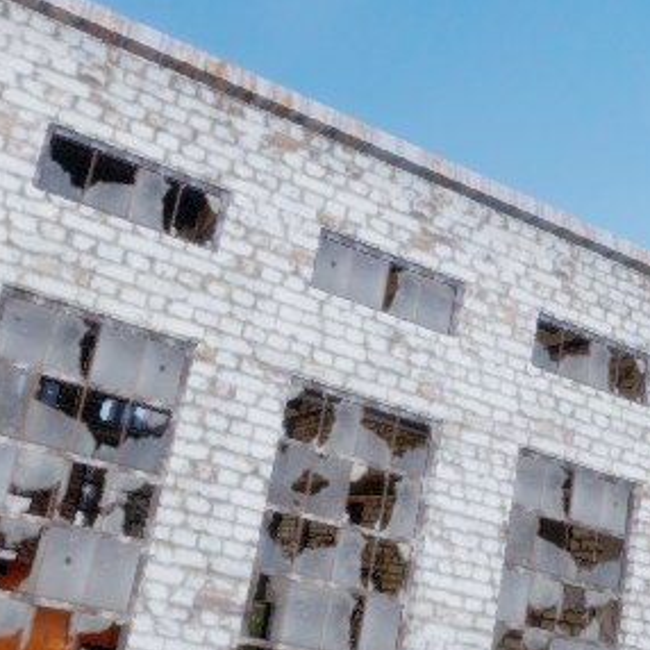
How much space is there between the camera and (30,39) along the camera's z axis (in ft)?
35.2

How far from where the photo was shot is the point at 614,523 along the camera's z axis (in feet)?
49.6

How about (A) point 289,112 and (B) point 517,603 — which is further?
(B) point 517,603

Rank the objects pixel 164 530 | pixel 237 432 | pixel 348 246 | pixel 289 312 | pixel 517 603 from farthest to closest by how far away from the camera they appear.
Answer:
pixel 517 603 > pixel 348 246 > pixel 289 312 > pixel 237 432 > pixel 164 530

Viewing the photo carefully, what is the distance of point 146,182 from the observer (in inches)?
617

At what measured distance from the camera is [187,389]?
1060cm

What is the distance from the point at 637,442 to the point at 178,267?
367 inches

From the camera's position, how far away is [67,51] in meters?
11.0

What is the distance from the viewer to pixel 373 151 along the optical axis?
13016mm

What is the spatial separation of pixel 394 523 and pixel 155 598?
1357cm

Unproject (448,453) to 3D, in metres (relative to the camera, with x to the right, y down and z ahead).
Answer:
(2.01, 2.22, 12.54)

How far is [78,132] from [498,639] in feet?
46.7

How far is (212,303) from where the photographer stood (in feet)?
36.5

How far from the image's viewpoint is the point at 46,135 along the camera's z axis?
34.8 ft

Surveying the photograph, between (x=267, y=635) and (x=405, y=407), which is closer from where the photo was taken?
(x=405, y=407)

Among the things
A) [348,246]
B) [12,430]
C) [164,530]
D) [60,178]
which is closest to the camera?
[164,530]

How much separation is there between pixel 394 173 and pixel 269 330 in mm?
3771

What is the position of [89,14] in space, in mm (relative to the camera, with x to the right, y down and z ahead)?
(-3506, -4474, 10978)

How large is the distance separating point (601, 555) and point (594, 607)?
115cm

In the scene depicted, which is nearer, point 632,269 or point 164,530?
point 164,530

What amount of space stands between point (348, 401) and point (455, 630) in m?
4.16

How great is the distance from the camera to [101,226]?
10.6 metres

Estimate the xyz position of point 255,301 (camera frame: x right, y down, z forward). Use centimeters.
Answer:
(-114, -33, 1148)
